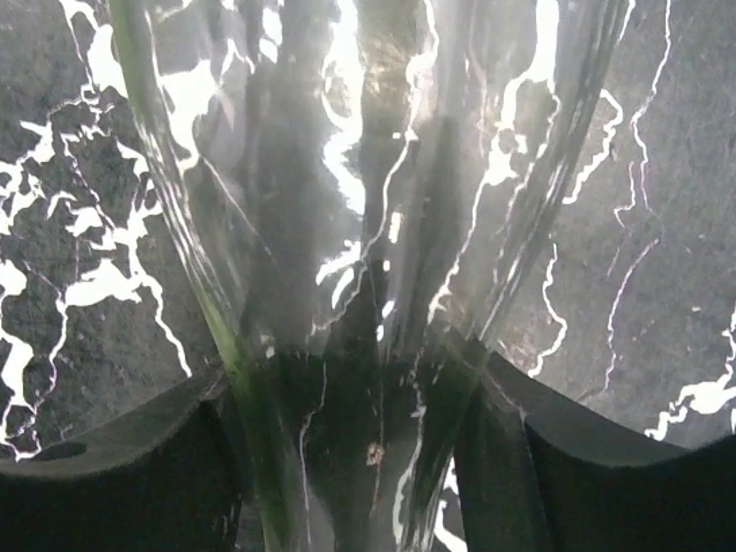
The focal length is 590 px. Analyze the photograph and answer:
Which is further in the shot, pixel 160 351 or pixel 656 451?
pixel 160 351

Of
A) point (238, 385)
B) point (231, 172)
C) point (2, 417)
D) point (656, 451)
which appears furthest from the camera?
point (2, 417)

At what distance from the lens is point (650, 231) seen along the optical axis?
0.148 m

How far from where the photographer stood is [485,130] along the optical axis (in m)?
0.135

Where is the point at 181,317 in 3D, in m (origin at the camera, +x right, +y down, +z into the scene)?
(-0.048, 0.011, 0.151)

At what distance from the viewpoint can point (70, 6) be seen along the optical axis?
0.438 feet

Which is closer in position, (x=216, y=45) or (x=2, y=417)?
(x=216, y=45)

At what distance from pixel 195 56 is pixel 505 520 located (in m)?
0.114

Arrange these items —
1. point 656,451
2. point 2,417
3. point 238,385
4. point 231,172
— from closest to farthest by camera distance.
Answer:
point 656,451, point 238,385, point 231,172, point 2,417

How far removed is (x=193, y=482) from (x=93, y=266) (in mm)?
87

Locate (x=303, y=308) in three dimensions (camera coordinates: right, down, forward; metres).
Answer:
(-0.015, 0.008, 0.138)

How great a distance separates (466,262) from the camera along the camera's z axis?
14.2 cm

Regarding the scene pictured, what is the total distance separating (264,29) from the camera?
128 mm

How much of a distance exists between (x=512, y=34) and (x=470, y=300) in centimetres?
6.2

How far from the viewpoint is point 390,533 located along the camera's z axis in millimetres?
138

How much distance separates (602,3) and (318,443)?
121 millimetres

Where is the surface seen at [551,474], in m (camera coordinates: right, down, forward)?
(0.020, 0.022, 0.065)

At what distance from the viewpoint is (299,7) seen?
0.126 metres

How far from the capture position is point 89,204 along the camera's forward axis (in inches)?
5.67

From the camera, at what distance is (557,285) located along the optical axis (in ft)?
0.496

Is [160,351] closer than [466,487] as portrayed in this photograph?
No

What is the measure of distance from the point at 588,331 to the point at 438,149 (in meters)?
0.064
